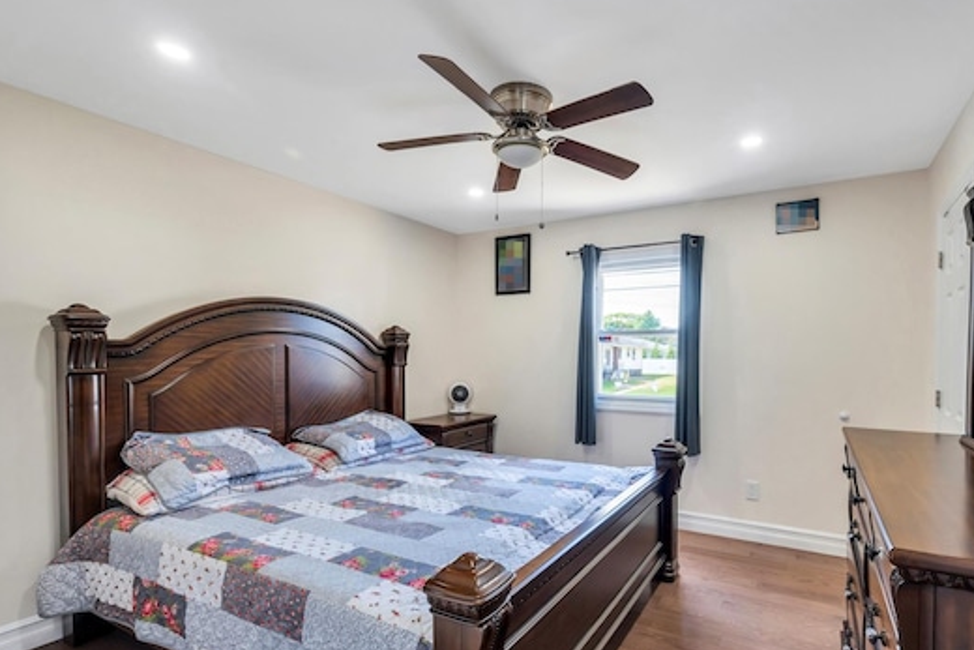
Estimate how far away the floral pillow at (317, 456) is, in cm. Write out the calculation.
Edge pixels: (285, 444), (342, 463)
Real size ≈ 37.0 cm
Size in the image = √((342 − 285)² + (463 − 444)²) = 60 px
Focal length ≈ 490 px
Distance from the camera = focal length × real size ÷ size in the image = 490 × 37.0 ÷ 60 = 302.2 cm
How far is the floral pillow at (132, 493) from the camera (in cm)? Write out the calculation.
Edge pixels: (109, 482), (167, 511)
Real size ≈ 29.2 cm
Size in the image = √((167 − 109)² + (511 − 482)²) = 65 px
Distance from the camera = focal length × real size ÷ size in the image = 490 × 29.2 ÷ 65 = 220.1 cm
